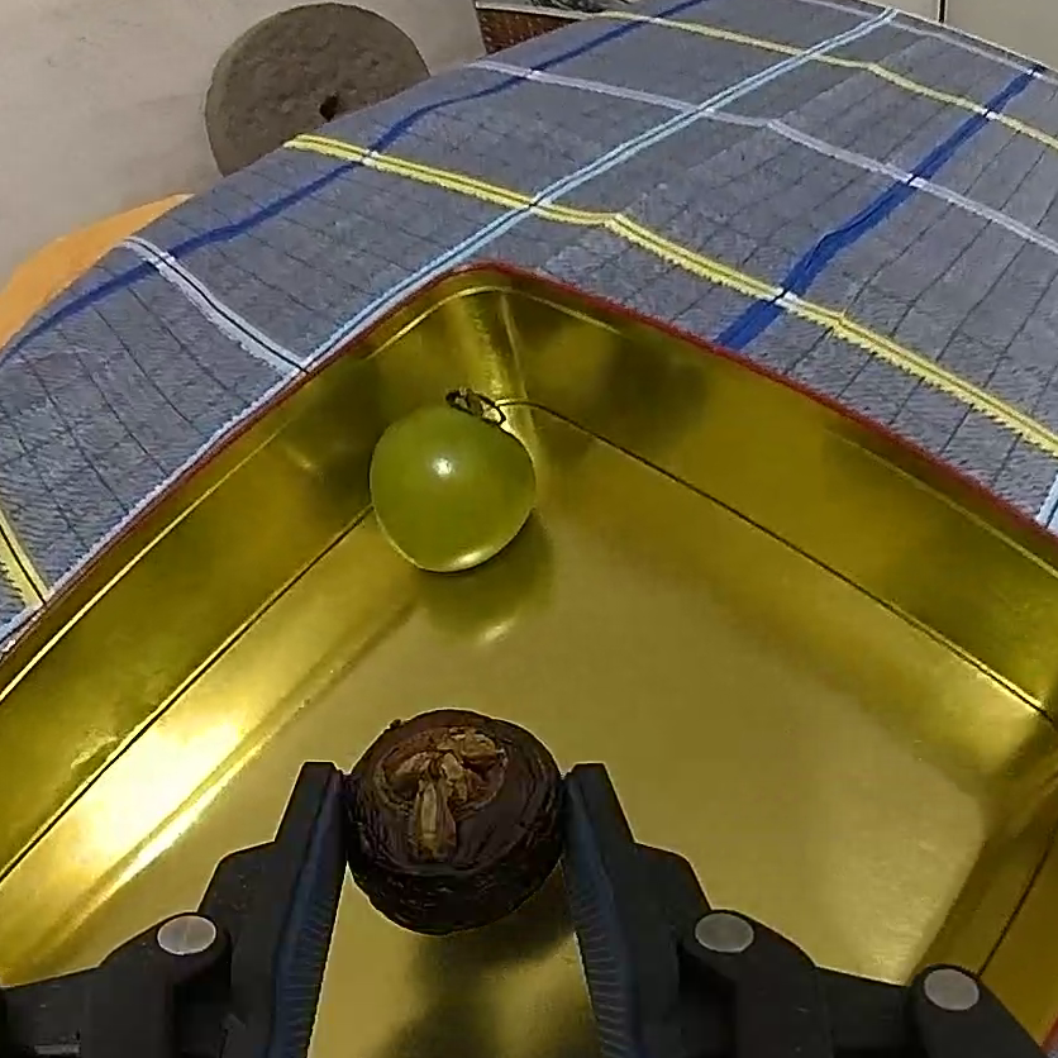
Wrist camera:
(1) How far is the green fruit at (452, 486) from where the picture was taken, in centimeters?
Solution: 15.9 cm or so.
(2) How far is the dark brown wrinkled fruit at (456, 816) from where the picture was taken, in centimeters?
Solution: 11.1 cm or so.
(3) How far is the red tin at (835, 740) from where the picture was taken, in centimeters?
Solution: 14.1 cm or so.
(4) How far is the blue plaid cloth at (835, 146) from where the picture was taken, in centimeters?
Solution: 25.2 cm or so.
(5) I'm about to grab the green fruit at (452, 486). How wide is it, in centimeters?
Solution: 3.6 cm, roughly.
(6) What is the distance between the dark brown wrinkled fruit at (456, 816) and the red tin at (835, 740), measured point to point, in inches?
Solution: Somewhere around 3.3 in.
